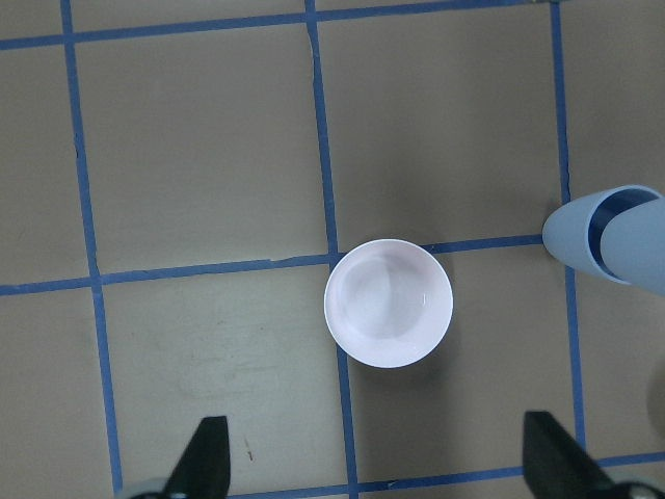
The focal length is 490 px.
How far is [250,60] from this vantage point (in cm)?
46.1

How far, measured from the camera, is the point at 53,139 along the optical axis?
18.27 inches

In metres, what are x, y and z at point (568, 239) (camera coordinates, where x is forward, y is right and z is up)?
(0.421, 0.197, 0.007)

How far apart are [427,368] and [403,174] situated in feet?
0.651

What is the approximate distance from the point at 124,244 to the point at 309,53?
0.845ft

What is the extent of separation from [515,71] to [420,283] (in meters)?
0.223

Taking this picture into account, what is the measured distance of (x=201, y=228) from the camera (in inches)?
18.77

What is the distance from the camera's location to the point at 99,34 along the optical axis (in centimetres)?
45.6

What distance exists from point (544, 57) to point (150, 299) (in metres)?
0.450

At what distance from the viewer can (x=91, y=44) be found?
45.5 cm

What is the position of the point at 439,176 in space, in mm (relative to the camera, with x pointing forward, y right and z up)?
(476, 96, 70)

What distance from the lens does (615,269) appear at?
0.380 metres

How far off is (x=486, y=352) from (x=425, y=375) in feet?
0.219

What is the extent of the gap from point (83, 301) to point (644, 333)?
569 millimetres

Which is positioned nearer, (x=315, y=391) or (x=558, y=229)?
(x=558, y=229)

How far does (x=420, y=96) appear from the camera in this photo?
46.7cm

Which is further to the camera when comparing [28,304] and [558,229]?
[28,304]

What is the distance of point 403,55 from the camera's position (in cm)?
46.3

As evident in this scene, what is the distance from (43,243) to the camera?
474 mm

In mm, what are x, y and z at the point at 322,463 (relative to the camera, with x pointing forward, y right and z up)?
(501, -19, -222)
